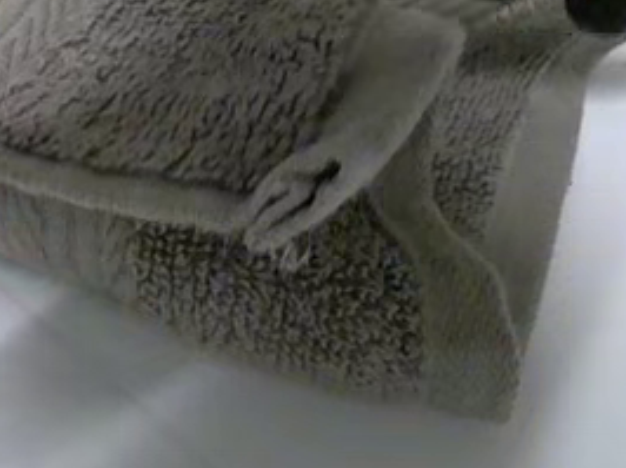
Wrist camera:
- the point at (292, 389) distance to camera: 0.22 metres
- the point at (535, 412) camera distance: 0.24 metres
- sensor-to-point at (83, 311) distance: 0.22 metres
